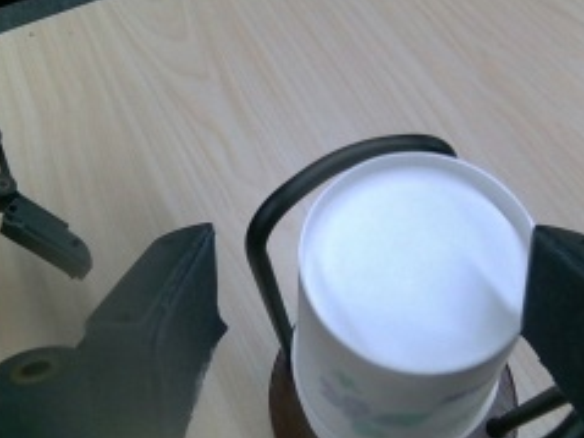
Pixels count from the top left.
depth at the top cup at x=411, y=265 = 12.5 centimetres.
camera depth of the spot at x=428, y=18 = 35.8 centimetres.
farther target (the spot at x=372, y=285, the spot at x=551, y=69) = The spot at x=551, y=69.
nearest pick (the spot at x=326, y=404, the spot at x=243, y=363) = The spot at x=326, y=404.
